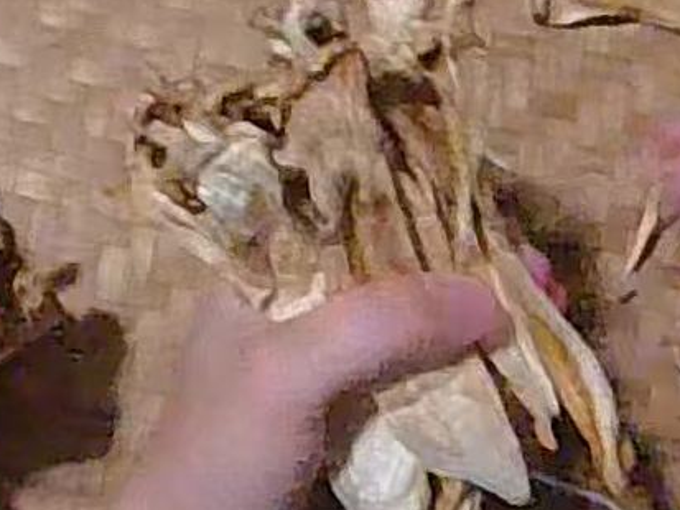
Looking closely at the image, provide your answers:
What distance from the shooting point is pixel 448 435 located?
267mm

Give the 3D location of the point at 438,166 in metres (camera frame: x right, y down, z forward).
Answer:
(0.024, -0.021, 0.263)

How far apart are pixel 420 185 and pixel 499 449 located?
0.221ft

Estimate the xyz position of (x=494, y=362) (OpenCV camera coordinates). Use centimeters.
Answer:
(3.9, 2.7, 27.8)

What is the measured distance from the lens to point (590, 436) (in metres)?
0.285

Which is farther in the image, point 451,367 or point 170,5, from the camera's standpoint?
point 170,5

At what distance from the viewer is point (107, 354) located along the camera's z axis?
36.8 centimetres

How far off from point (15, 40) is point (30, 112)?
0.028 m

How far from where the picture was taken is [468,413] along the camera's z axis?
26.5cm

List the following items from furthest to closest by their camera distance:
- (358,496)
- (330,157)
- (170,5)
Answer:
(170,5)
(358,496)
(330,157)

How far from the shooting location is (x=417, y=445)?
0.885ft

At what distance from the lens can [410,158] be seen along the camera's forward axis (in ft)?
0.852

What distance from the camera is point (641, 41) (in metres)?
0.401

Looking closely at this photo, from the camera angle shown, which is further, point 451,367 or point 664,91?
point 664,91

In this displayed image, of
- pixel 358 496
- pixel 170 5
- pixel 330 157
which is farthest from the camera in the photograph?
pixel 170 5

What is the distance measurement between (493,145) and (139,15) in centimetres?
13.6

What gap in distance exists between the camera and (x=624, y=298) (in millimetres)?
393

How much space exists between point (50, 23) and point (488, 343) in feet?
0.684

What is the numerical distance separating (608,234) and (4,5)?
0.234m

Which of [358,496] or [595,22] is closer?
[358,496]

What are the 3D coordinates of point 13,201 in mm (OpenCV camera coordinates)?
(-112, -18, 369)

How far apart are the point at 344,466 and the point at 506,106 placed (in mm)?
169

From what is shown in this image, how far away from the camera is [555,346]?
11.25 inches
